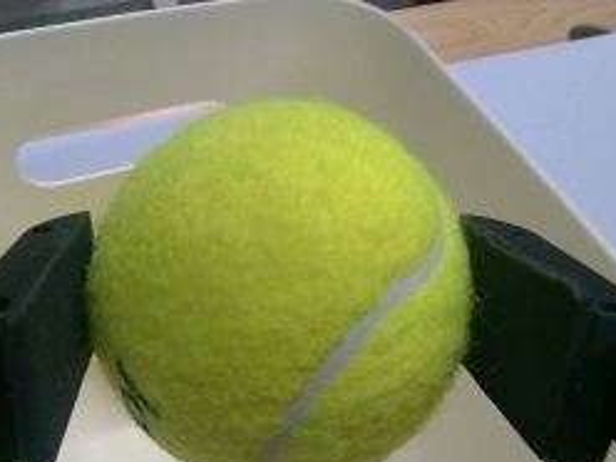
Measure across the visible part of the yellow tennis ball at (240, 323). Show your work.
Real size ≈ 6.8 cm
Edges: (124, 404), (438, 187)
Size in the image = √((438 − 124)² + (404 − 187)²) = 382 px
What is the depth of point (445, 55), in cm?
44.2
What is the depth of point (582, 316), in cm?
7.6
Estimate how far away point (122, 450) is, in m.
0.24
